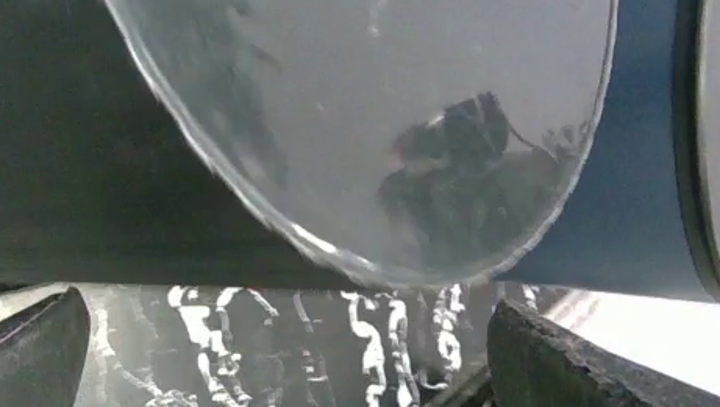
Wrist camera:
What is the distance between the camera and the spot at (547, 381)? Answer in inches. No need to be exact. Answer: 5 in
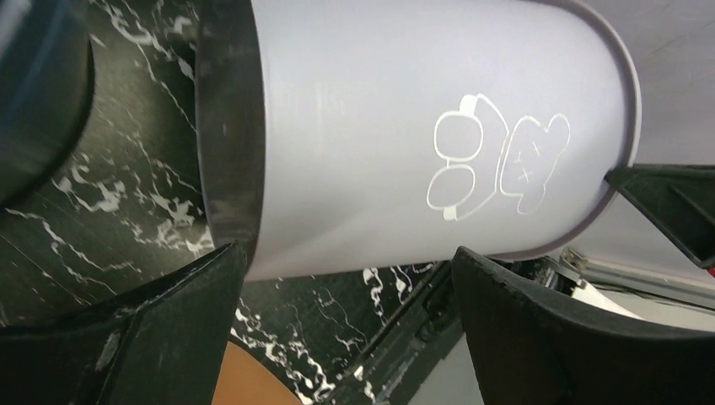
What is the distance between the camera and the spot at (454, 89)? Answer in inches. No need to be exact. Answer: 7 in
